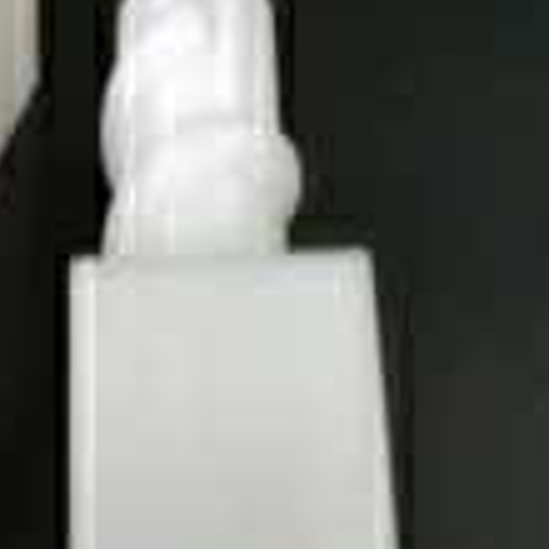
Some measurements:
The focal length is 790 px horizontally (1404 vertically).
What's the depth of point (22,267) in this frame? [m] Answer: 0.105 m.
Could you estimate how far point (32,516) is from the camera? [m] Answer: 0.097 m.
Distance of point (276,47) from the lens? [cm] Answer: 12.5 cm.
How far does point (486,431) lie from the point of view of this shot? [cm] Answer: 11.8 cm.
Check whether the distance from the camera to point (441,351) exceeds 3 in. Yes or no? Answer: Yes.
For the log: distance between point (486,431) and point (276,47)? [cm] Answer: 4.5 cm.
